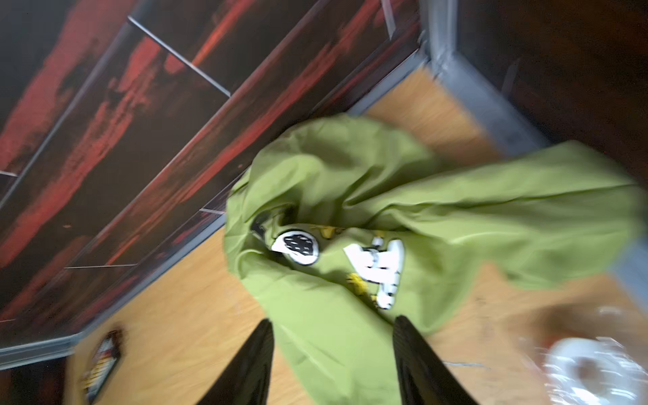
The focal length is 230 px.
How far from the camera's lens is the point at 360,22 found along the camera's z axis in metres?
0.32

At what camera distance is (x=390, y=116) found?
35.9 cm

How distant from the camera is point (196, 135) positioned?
13.18 inches

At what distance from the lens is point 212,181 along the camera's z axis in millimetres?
424

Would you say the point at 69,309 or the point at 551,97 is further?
the point at 69,309

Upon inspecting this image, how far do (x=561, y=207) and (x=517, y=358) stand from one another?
0.15m

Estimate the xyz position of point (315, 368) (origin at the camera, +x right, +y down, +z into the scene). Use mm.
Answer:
(-19, 202, 290)

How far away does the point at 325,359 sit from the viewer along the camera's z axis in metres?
0.27

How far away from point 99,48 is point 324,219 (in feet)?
0.90

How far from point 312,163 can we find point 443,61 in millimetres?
264

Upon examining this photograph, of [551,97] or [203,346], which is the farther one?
[203,346]

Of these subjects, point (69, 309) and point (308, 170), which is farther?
point (69, 309)

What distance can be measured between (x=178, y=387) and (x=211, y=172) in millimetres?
394

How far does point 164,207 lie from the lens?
0.41 meters

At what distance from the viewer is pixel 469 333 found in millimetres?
258

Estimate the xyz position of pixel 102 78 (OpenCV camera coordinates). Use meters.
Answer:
(-0.236, -0.118, 0.234)

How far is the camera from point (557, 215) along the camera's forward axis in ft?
0.65

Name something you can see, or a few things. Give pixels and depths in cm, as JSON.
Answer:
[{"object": "jacket", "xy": [351, 196], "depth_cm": 26.8}]
